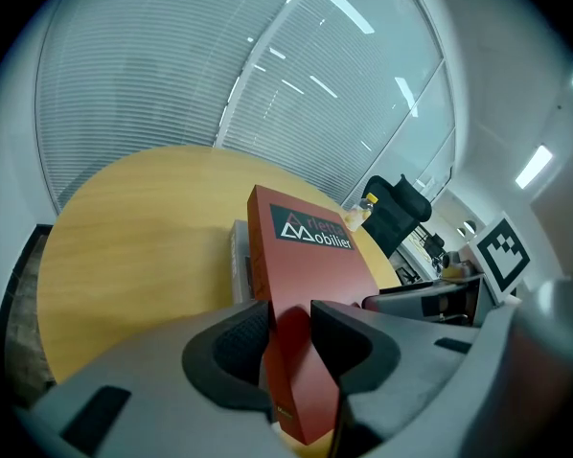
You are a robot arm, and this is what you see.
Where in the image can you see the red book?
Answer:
(302,263)
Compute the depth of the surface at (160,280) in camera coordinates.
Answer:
142 millimeters
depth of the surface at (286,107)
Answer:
590 millimeters
